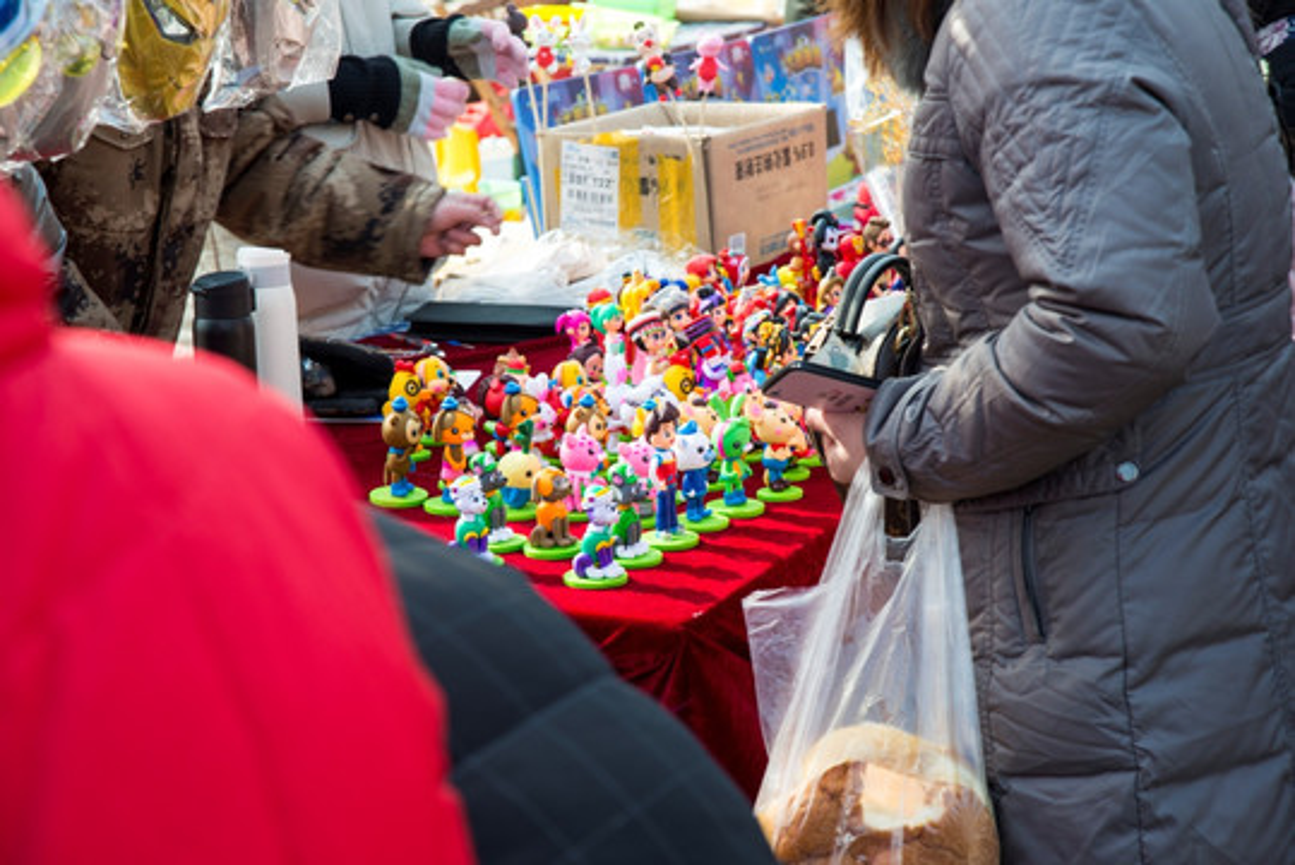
Question: Need the blue toy figurine at pixel x=597, y=544's length.
Answer: 0.09m

Question: Estimate depth: the cardboard box.
Answer: 3.32m

Question: Figure out the length of the toy figurine at pixel x=666, y=479.
Answer: 0.14m

